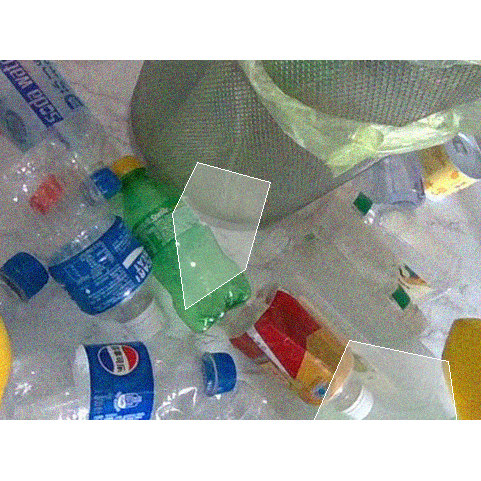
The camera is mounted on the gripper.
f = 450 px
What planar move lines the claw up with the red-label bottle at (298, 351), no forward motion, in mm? right 57, down 209
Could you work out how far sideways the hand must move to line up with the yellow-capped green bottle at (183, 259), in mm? left 35
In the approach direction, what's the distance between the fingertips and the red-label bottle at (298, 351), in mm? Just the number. 184
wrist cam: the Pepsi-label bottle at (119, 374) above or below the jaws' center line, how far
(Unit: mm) down 166
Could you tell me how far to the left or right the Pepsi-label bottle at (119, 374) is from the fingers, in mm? left 68
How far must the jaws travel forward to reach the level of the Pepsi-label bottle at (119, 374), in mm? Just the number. 125
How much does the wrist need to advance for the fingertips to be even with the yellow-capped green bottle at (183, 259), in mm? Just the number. 215
